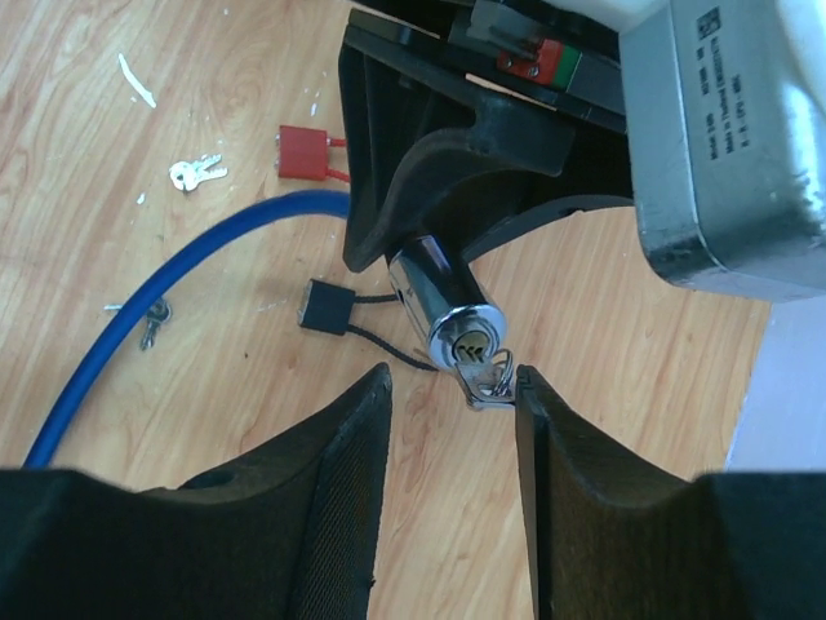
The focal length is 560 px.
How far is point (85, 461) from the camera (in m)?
0.340
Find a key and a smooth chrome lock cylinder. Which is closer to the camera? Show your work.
Key: pixel (158, 317), depth ≈ 35.0 cm
Smooth chrome lock cylinder: pixel (457, 322), depth ≈ 15.7 cm
Comparison: 15.7 < 35.0
Closer: smooth chrome lock cylinder
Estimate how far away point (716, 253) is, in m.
0.069
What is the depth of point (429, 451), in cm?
43.5
